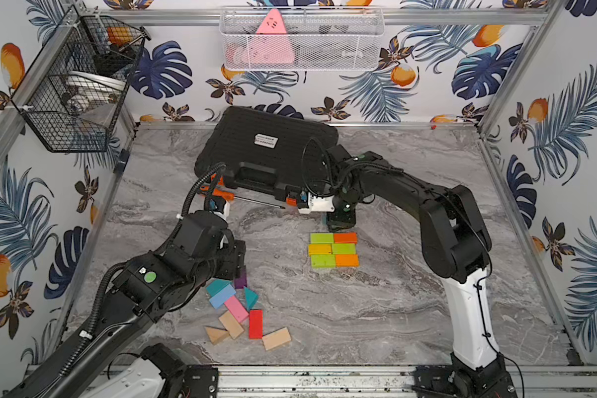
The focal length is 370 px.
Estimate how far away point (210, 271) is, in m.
0.61
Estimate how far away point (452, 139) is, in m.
1.21
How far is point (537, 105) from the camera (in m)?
1.02
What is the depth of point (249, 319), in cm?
84.3
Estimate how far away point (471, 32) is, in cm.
101.2
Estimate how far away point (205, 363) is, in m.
0.80
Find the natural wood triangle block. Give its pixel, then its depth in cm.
(215, 334), 81.1 cm
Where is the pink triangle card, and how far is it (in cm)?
(271, 39), 94.0 cm
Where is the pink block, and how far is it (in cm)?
(236, 308), 85.7 cm
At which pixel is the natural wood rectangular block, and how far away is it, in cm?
(271, 340), 81.5 cm
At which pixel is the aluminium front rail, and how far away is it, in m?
(243, 390), 0.771 m
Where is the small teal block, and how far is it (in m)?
(251, 299), 0.861 m
